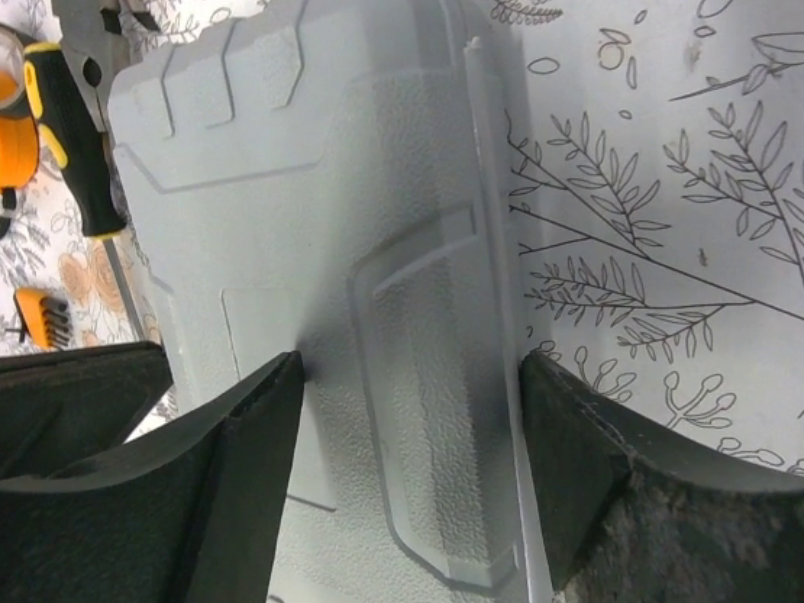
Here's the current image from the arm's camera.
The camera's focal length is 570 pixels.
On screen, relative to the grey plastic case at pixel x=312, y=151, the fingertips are lower.
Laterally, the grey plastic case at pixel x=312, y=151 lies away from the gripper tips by 2.2 cm left.
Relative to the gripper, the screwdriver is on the left.
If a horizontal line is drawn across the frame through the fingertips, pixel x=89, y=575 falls below it.
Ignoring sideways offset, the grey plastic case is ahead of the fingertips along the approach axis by 2.4 cm.
